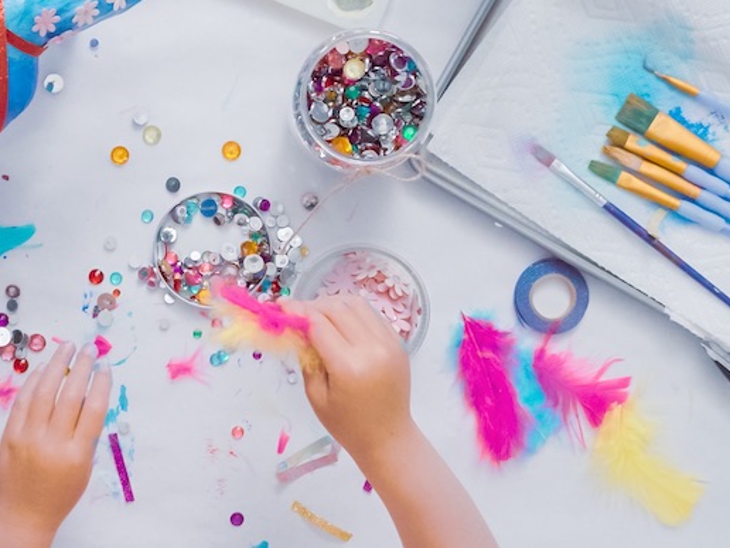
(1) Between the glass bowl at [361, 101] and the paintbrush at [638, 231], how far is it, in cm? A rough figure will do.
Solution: about 18 centimetres
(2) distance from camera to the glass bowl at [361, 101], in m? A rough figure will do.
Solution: about 0.81 metres
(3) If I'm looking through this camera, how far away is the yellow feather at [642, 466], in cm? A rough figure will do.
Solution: about 84 centimetres
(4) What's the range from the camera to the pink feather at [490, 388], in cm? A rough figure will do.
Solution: about 83 centimetres
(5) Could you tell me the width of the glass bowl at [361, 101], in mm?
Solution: about 83 millimetres
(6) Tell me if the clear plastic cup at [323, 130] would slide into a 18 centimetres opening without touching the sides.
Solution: yes
